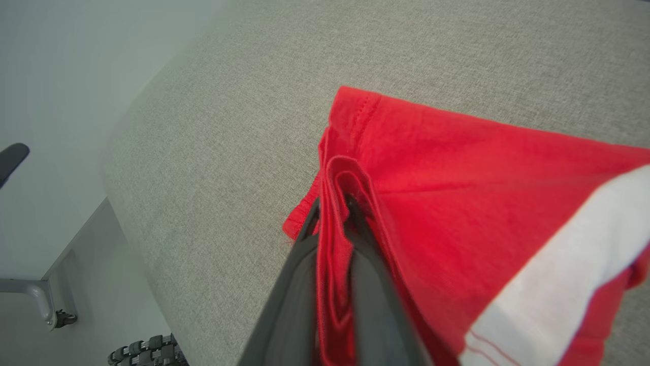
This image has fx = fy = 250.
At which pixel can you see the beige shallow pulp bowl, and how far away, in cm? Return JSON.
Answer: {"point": null, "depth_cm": null}
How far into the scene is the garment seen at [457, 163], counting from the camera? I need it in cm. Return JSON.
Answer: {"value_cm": 16.0}
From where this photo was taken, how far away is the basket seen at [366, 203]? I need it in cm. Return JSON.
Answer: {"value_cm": null}
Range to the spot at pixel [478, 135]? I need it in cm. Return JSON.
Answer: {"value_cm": 15.6}
